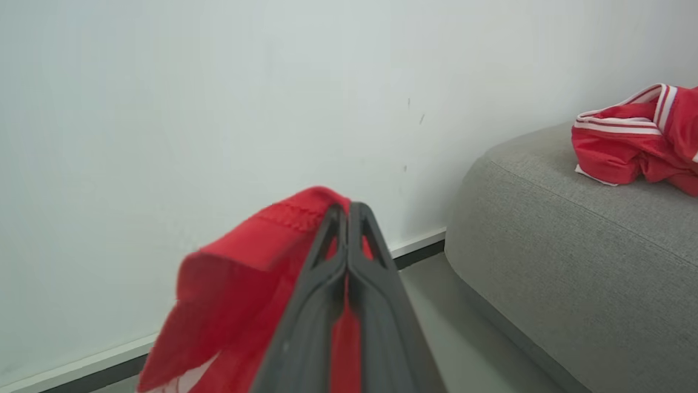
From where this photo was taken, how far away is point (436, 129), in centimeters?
68.3 centimeters
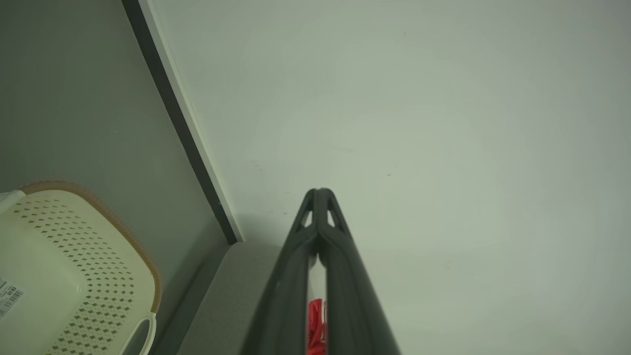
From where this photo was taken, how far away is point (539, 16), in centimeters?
42.6 centimeters
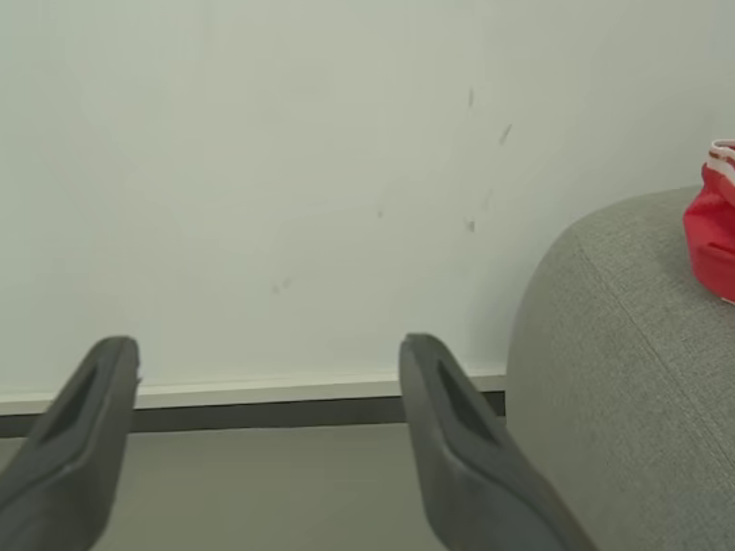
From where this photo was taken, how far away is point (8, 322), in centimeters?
72.4 centimeters
